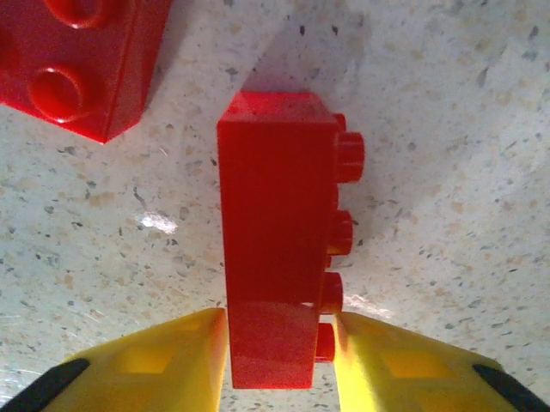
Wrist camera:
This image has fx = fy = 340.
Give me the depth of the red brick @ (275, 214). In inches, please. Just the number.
2.3
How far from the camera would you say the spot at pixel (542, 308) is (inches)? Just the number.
4.3
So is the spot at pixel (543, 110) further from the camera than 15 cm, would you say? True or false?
false
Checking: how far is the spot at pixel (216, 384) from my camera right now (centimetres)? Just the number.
8.5
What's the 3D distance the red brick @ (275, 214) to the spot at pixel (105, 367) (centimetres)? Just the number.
4.3
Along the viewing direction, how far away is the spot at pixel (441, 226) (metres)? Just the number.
0.095
